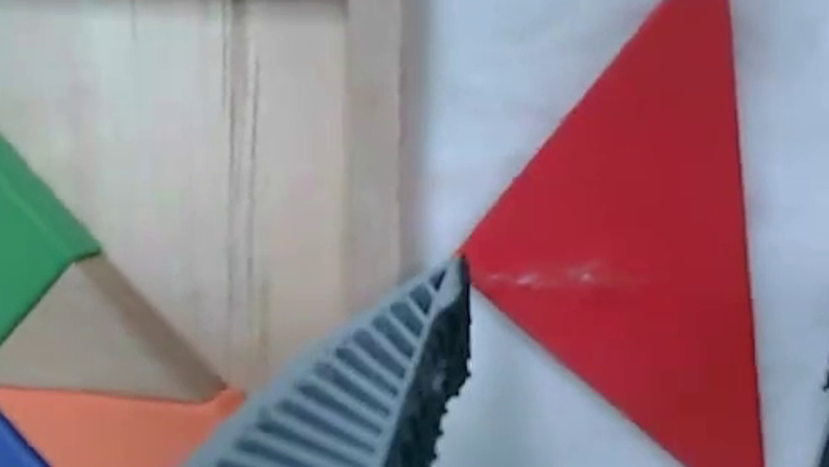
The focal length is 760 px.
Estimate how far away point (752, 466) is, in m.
0.125
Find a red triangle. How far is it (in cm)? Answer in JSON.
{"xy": [646, 216], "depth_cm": 12.1}
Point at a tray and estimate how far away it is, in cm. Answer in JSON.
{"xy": [378, 83], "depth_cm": 13.0}
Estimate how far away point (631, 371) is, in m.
0.125
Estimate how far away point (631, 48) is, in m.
0.121
